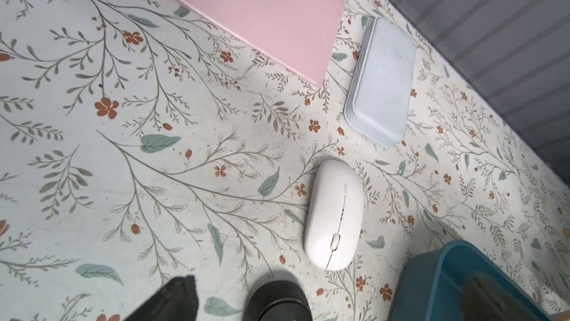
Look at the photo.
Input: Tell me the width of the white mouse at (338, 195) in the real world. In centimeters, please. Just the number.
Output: 5.9
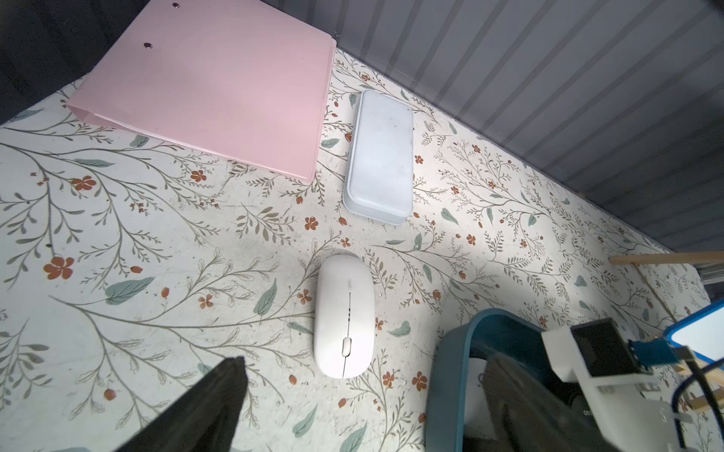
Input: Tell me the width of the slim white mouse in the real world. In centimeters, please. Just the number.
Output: 5.6
